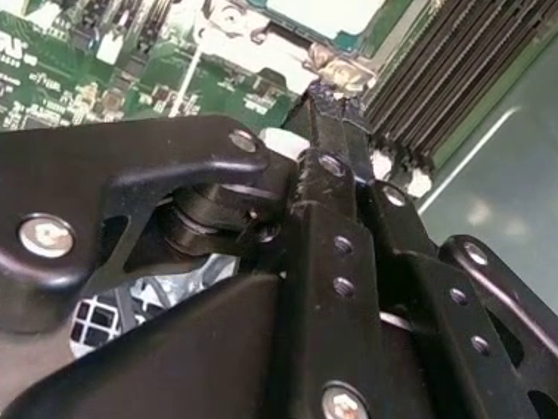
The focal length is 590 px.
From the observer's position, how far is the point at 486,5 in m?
0.207

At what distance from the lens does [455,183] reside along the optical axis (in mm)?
250

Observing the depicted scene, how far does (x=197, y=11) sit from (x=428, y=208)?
0.132 metres

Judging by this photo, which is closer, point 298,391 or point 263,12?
point 298,391

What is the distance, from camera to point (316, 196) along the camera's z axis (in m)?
0.109

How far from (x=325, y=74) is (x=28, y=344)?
0.173 m

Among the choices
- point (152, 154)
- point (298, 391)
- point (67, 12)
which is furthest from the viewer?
point (67, 12)

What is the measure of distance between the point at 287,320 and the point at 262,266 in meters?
0.026

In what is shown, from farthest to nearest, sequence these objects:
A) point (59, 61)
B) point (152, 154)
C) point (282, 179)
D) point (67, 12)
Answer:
1. point (59, 61)
2. point (67, 12)
3. point (282, 179)
4. point (152, 154)

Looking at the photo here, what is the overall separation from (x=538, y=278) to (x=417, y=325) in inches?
4.60

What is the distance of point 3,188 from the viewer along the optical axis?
0.073 metres

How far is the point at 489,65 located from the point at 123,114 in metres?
0.148

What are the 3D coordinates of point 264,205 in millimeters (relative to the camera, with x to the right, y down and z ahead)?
(-3, -1, 112)

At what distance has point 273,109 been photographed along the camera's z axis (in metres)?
0.240

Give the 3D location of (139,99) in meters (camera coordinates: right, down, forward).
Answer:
(-0.057, -0.045, 0.235)

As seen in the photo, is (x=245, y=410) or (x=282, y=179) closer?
(x=245, y=410)

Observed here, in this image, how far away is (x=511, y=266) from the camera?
204 millimetres

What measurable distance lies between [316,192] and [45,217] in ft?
0.172

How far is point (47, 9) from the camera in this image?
0.625ft

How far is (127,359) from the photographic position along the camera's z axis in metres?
0.065

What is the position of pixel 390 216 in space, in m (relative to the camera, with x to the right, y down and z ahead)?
(0.023, 0.001, 0.121)

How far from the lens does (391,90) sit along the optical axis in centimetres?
23.1
